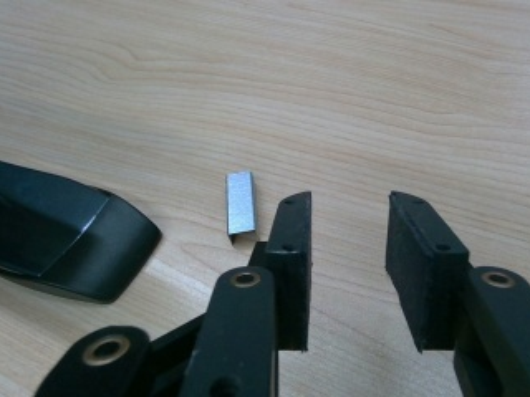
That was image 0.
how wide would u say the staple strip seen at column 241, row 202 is 12 mm
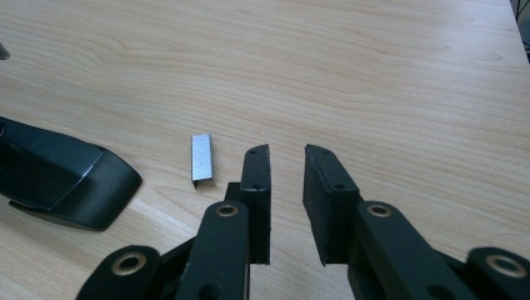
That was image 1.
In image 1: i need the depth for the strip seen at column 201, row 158 168 mm
